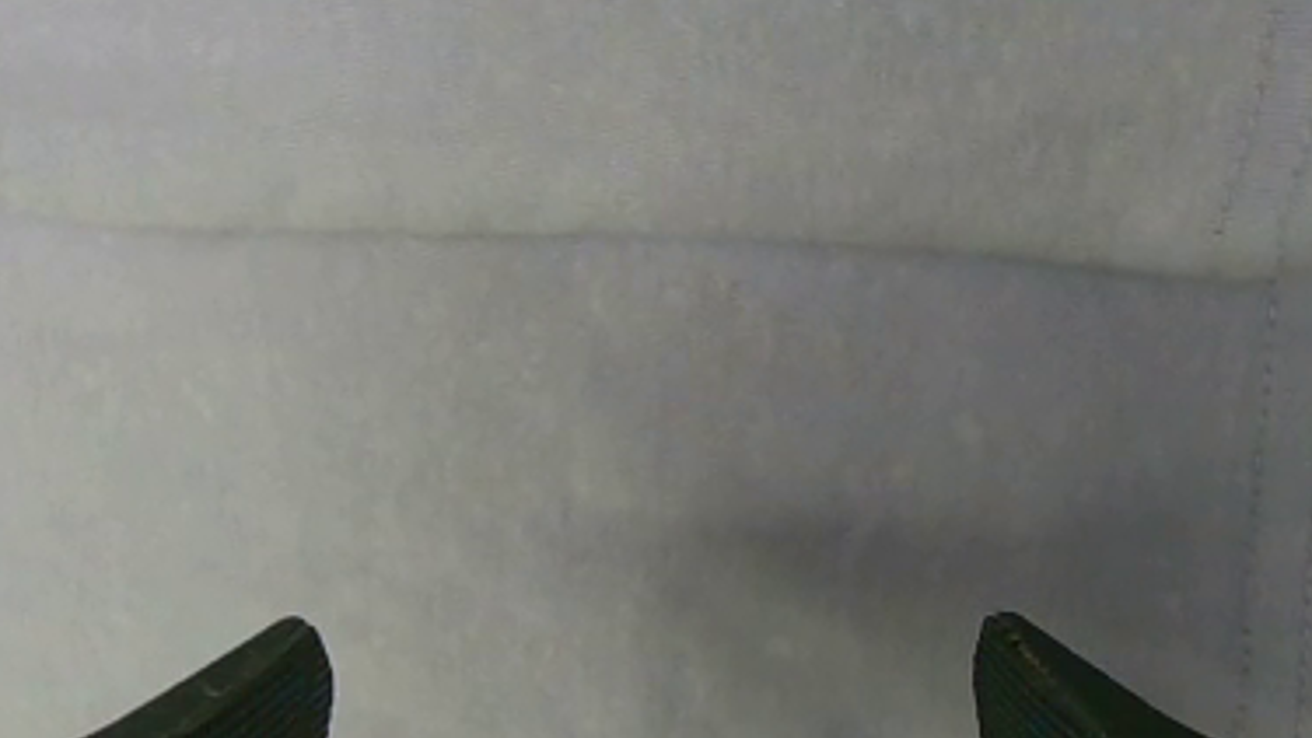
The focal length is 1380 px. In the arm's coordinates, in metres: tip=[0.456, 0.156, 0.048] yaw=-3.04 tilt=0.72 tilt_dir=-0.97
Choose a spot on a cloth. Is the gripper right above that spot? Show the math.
Cloth: pixel (645, 529)
Going straight down, the gripper lands at: (743, 563)
Error right in the picture ~ -0.013 m
Error up in the picture ~ 0.002 m
Picture right, in the arm's axes = (cos(yaw), sin(yaw)) = (cos(-3.04), sin(-3.04)) = (-0.995, -0.101)
Picture up, in the arm's axes = (-sin(yaw), cos(yaw)) = (0.101, -0.995)
Move = error right * picture right + error up * picture up = -0.013 * (-0.995, -0.101) + 0.002 * (0.101, -0.995) = (0.013, -0.001) m
Goal = tip + move = (0.456, 0.156) + (0.013, -0.001) = (0.469, 0.155) m
Distance to move = sqrt(0.013**2 + (-0.001)**2) = 0.013 m
Lined up (within 0.02 m)? 0.013 < 0.02, so yes
